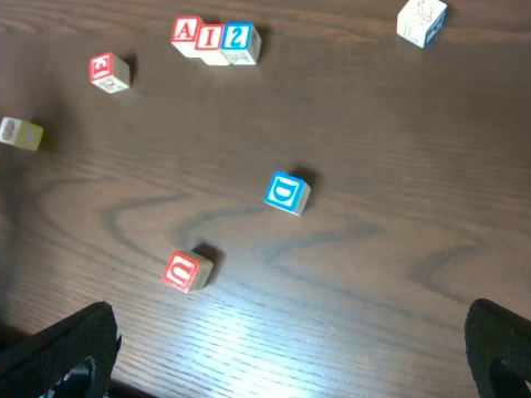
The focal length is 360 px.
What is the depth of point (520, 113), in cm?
30.3
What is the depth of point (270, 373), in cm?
32.5
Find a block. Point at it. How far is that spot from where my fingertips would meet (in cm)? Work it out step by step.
Where the fingertips would meet: at (284, 329), depth ≈ 9.5 cm
Block: at (290, 191), depth ≈ 31.6 cm
Ahead = object depth - fingertip depth = 31.6 - 9.5 = 22.1 cm
Right of the fingertips ≈ 0.5 cm
Down from the fingertips ≈ -4.0 cm
Total distance = sqrt(ahead^2 + right^2 + down^2) = sqrt(22.1^2 + 0.5^2 + (-4.0)^2) = 22.5 cm
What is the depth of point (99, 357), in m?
0.089
